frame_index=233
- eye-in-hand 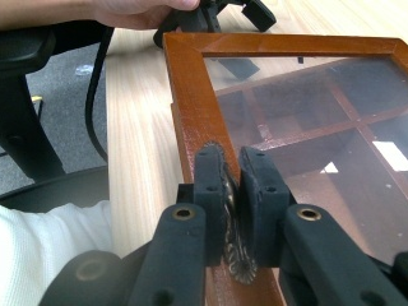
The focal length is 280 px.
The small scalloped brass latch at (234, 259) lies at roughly 9.2 cm from the camera.
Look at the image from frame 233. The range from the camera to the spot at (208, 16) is 28.2 cm.
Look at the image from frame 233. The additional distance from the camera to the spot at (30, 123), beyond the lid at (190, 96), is 22.1 cm.
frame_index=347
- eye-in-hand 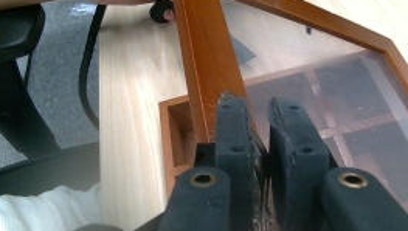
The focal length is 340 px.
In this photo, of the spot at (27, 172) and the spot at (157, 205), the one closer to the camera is the spot at (157, 205).
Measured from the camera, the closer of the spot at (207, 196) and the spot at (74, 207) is the spot at (207, 196).
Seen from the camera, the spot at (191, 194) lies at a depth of 6.6 cm.
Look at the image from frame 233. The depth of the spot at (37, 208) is 41.8 cm.
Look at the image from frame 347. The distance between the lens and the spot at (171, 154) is 25.5 cm.
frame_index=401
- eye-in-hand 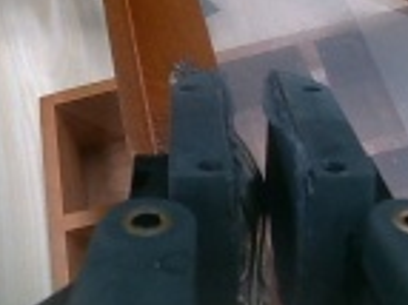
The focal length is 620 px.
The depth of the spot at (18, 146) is 34.6 cm.
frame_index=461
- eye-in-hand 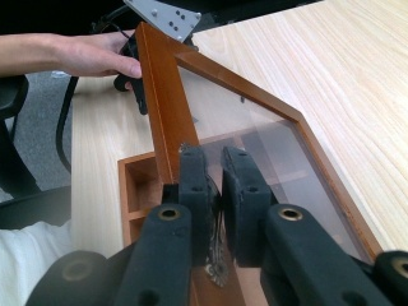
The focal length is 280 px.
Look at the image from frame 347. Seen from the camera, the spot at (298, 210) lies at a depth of 8.0 cm.
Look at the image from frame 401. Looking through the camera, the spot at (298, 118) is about 9.1 cm away.
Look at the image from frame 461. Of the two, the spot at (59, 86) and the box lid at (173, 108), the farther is the spot at (59, 86).
